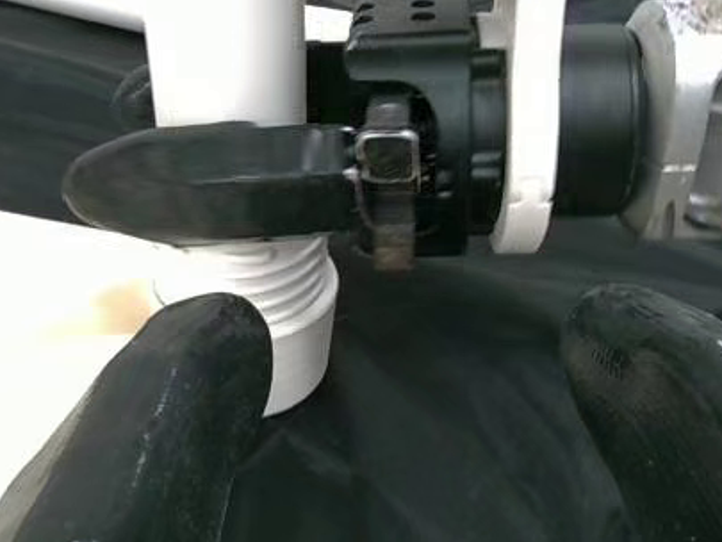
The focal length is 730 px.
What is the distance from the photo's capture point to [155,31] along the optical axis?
5.85 inches

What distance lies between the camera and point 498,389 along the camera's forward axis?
220 millimetres

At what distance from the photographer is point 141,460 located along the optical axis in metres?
0.06

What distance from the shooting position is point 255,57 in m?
0.15

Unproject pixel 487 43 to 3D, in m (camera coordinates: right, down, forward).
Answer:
(0.026, -0.047, 0.150)

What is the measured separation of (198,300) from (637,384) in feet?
0.18

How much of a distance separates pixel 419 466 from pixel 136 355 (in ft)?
0.44

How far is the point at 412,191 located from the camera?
14.7 centimetres

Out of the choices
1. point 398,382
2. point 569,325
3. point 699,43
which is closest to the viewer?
point 569,325

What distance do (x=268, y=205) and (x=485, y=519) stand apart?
0.334 feet

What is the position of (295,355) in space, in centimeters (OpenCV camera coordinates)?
(-1.7, 2.2, 18.9)

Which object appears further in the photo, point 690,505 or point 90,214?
point 90,214

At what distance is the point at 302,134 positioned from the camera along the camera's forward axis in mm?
146

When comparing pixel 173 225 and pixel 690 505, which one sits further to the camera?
pixel 173 225

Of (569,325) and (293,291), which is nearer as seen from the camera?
(569,325)

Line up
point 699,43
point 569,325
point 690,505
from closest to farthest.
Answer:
point 690,505 < point 569,325 < point 699,43

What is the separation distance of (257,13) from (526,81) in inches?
2.16

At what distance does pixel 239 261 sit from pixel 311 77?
0.05 metres

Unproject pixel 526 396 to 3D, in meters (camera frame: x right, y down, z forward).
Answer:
(0.050, 0.038, 0.219)

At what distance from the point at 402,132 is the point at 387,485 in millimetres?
100

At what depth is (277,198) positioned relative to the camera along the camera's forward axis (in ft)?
0.47

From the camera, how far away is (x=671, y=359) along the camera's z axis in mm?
75

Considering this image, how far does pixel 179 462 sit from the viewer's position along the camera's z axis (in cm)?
6.6
